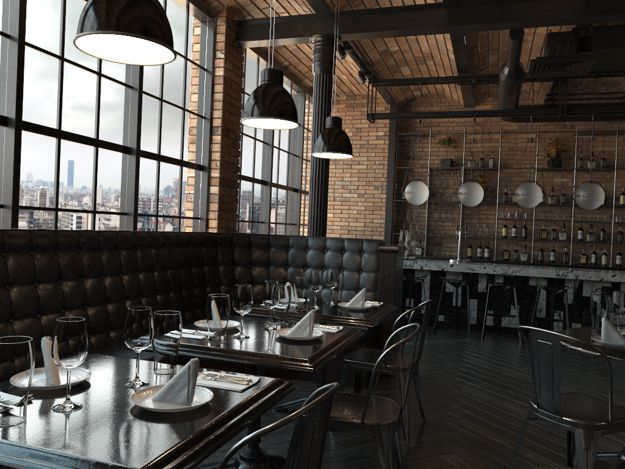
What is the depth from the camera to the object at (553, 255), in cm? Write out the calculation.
Edge pixels: (553, 245), (553, 263)
Physical span across the view ≈ 28.4 cm
Span in pixels = 263 - 245 = 18 px
Focal length ≈ 540 px
Distance = focal length · physical span / span in pixels = 540 · 28.4 / 18 = 852.0 cm
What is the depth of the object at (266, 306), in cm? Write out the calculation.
Edge pixels: (259, 306), (294, 305)
Physical span across the view ≈ 23.4 cm
Span in pixels = √((294 - 259)² + (306 - 305)²) = 35 px
Distance = focal length · physical span / span in pixels = 540 · 23.4 / 35 = 361.0 cm
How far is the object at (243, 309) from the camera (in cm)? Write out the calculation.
Edge pixels: (242, 283), (242, 340)
Physical span across the view ≈ 26.4 cm
Span in pixels = 340 - 283 = 57 px
Distance = focal length · physical span / span in pixels = 540 · 26.4 / 57 = 250.1 cm
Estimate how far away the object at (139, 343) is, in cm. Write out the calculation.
Edge pixels: (138, 306), (138, 387)
Physical span across the view ≈ 25.9 cm
Span in pixels = 387 - 306 = 81 px
Distance = focal length · physical span / span in pixels = 540 · 25.9 / 81 = 172.7 cm
